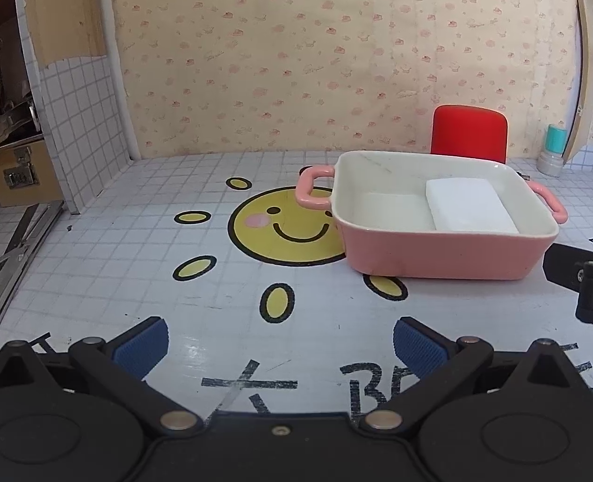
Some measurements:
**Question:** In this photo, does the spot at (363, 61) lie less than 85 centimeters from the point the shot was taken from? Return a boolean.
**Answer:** true

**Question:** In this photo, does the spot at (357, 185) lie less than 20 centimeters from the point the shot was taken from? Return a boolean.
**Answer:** false

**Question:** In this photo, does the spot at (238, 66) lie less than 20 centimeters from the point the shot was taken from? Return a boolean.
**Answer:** false

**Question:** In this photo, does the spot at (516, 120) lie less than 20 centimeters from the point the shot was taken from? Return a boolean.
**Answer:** false

